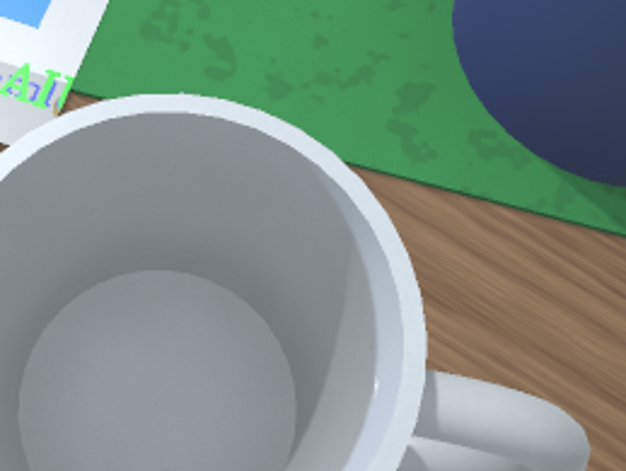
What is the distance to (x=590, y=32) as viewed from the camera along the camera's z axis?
0.593 ft

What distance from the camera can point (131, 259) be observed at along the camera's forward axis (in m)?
0.177

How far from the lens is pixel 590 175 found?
0.718ft

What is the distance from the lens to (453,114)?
0.722 feet

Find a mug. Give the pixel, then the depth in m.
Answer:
(192, 356), 0.184 m
